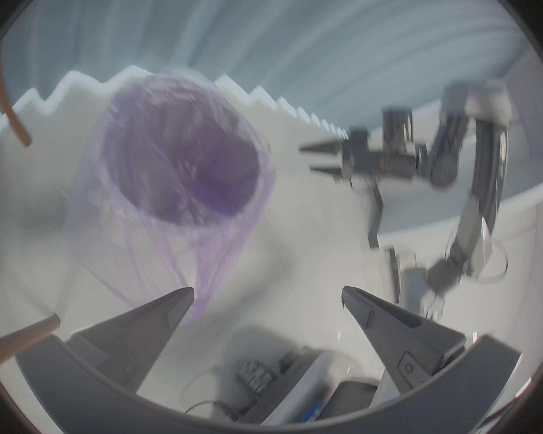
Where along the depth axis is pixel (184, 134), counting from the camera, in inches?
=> 8 in
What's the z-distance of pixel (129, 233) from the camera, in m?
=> 0.27 m
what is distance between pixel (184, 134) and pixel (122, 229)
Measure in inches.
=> 10 in
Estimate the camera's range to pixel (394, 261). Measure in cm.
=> 197 cm
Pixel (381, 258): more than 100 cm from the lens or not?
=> yes
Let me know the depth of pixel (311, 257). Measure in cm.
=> 69 cm
